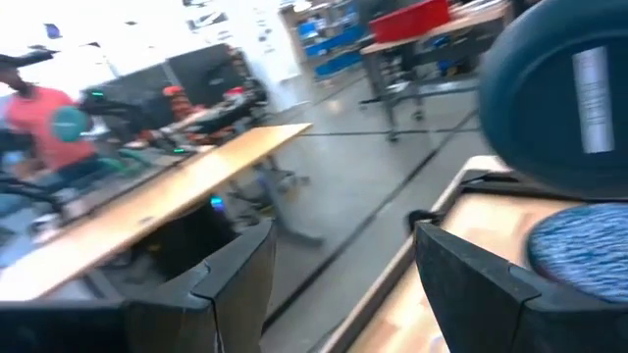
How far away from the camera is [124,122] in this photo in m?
2.63

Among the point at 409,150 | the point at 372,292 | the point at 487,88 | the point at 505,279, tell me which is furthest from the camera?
the point at 409,150

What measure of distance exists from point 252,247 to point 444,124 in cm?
353.2

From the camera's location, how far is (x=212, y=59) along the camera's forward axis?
2778 mm

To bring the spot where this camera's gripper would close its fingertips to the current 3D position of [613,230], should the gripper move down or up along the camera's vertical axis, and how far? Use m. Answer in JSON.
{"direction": "down", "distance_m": 0.060}

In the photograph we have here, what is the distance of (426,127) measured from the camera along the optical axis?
11.029 feet

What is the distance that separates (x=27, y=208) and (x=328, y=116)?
383.2 centimetres

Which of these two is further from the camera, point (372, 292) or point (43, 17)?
point (43, 17)

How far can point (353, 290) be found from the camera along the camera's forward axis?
5.798 ft

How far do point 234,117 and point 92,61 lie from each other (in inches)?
57.24

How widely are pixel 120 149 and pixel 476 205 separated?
7.450 feet

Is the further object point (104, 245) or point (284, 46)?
point (284, 46)

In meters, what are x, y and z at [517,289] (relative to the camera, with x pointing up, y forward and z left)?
(-0.022, 0.062, -0.040)

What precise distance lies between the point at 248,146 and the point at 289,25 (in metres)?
4.04

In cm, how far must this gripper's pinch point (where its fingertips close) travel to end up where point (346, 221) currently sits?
231.2

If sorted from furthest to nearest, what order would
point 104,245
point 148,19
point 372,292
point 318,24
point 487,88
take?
1. point 318,24
2. point 148,19
3. point 104,245
4. point 372,292
5. point 487,88

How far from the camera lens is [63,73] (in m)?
2.79

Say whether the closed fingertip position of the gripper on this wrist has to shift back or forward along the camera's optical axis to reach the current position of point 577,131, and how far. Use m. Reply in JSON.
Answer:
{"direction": "forward", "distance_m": 0.158}

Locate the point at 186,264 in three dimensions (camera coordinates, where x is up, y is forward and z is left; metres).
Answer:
(-0.596, 2.232, 0.915)

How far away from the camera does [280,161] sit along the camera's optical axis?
13.149 feet

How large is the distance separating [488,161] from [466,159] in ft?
6.10

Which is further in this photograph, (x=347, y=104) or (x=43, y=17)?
(x=347, y=104)

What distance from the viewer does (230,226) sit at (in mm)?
2625

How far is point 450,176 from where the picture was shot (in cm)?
242.2

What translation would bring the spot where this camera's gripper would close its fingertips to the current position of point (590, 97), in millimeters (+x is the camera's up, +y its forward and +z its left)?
(85, 143, -209)

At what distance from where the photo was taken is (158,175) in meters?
2.24

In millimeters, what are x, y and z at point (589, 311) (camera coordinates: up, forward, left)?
(-20, 47, -40)
